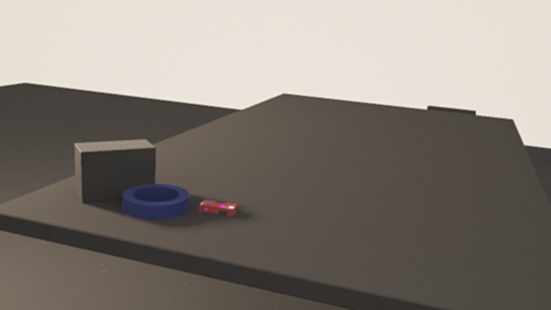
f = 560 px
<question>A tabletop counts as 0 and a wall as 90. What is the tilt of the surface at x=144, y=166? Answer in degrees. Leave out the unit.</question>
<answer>90</answer>
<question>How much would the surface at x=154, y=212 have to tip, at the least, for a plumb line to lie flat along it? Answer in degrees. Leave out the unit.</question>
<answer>0</answer>
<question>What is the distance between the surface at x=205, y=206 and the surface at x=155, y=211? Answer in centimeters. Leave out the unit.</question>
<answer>8.5</answer>
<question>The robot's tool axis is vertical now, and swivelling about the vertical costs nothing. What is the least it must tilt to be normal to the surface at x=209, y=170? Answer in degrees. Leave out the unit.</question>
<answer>0</answer>
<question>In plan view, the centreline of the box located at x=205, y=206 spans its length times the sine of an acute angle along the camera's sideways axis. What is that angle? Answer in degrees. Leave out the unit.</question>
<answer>78</answer>
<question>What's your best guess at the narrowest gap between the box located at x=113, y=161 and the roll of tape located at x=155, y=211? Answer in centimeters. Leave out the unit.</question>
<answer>0.5</answer>
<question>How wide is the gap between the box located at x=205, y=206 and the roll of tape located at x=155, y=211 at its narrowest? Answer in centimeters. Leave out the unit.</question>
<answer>1.9</answer>
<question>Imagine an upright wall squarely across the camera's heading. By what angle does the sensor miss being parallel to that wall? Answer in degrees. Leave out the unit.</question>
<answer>15</answer>
